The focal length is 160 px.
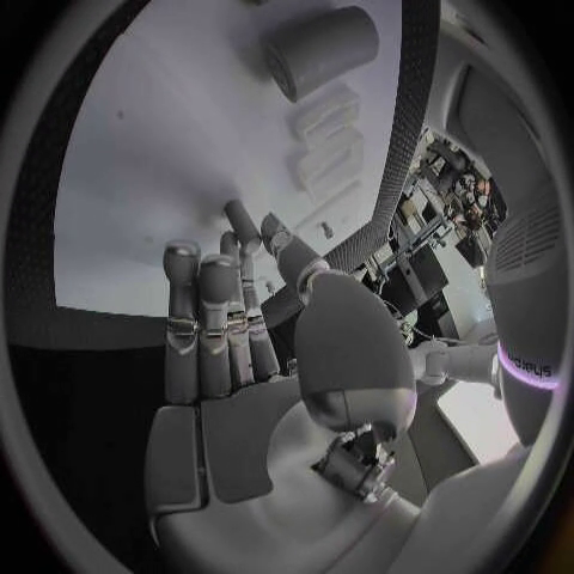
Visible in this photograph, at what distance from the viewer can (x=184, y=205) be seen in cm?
9.8

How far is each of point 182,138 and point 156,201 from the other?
3.9cm

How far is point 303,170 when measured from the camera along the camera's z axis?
13.9cm

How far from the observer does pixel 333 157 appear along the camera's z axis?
5.44 inches

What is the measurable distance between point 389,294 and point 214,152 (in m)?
1.384

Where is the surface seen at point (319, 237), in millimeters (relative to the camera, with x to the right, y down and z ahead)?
(63, -67, 265)

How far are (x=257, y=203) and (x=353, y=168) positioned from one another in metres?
0.115

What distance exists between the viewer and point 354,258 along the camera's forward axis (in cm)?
53.4

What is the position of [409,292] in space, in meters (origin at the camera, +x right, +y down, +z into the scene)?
(0.975, 0.039, 1.004)

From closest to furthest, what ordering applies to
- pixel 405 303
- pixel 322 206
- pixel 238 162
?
pixel 238 162 → pixel 322 206 → pixel 405 303

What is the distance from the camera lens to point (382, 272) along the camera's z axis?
1.067 metres

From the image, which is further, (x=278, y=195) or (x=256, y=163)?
(x=278, y=195)

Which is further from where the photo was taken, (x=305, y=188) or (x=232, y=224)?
(x=305, y=188)

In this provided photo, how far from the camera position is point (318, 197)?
179mm

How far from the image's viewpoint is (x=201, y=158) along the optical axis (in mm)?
82

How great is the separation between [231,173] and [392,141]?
22.5 centimetres

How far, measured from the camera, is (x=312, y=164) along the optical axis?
0.137 meters

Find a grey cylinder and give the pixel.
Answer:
[321,50]

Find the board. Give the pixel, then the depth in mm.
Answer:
(156, 179), 72 mm
